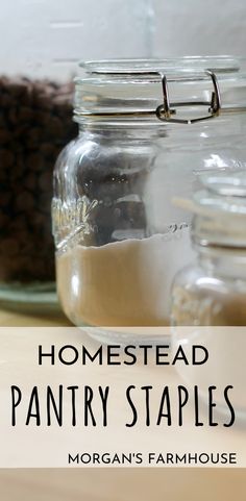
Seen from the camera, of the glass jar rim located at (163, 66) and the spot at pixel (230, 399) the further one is the glass jar rim located at (163, 66).
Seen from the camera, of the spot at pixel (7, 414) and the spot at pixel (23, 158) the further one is the spot at pixel (23, 158).
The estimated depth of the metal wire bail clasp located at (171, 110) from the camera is 79.5 cm.
